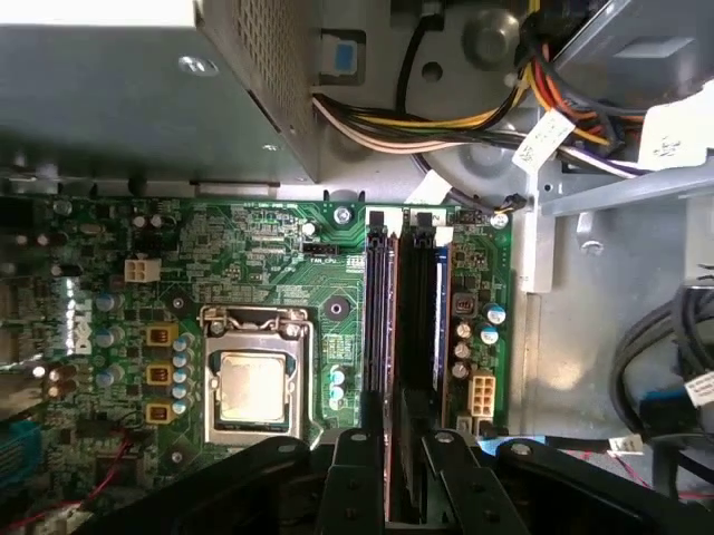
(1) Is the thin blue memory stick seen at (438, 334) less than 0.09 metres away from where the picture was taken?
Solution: No
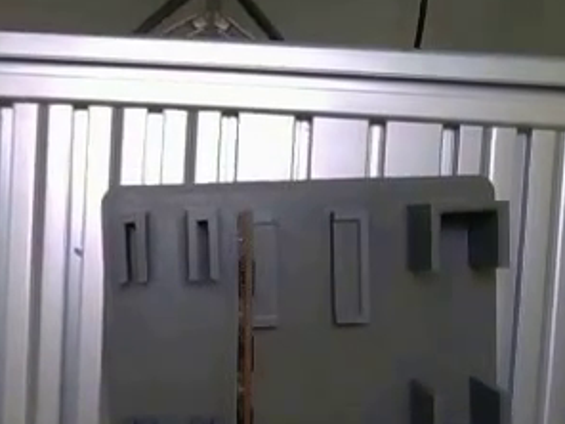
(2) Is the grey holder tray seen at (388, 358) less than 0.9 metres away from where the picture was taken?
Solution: Yes
